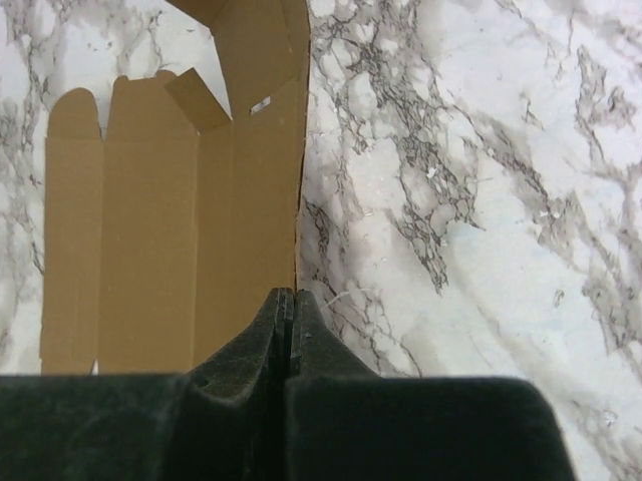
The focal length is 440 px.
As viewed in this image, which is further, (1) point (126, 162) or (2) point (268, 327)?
(1) point (126, 162)

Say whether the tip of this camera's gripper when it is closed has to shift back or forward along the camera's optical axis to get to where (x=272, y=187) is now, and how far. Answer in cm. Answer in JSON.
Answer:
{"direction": "forward", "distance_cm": 3.6}

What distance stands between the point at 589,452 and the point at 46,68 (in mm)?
532

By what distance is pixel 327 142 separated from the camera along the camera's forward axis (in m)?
0.347

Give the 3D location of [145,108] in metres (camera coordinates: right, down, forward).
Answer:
(-0.143, -0.108, 0.352)

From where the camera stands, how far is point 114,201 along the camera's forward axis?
13.51 inches

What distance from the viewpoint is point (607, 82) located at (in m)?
0.332

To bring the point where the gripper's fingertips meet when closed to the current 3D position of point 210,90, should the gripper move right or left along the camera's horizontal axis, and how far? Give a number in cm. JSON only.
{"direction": "left", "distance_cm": 8.0}

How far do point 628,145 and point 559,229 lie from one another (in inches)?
3.24

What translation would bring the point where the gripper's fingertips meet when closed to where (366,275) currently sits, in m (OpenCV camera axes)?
(0.043, 0.006, 0.179)

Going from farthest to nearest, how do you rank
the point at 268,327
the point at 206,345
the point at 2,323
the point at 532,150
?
the point at 2,323
the point at 532,150
the point at 206,345
the point at 268,327

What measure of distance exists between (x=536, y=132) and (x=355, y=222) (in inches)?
6.01

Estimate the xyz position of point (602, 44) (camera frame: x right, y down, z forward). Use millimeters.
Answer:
(217, -151, 337)

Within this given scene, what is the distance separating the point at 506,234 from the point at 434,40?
166 millimetres

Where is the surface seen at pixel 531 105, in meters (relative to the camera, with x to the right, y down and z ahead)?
(0.161, -0.103, 0.335)

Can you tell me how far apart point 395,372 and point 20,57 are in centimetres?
43.0

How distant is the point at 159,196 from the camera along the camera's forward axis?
1.109ft

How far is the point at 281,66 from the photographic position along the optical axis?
0.182m

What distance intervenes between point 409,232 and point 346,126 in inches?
3.88

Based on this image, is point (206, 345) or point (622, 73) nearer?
point (206, 345)

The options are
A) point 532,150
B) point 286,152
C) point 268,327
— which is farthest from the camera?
point 532,150

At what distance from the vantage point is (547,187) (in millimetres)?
324

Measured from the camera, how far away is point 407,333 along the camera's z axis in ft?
1.043

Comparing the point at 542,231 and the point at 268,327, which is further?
the point at 542,231

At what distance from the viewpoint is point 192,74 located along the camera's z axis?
0.340 metres

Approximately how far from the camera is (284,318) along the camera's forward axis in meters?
0.113

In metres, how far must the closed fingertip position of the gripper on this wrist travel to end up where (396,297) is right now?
0.187
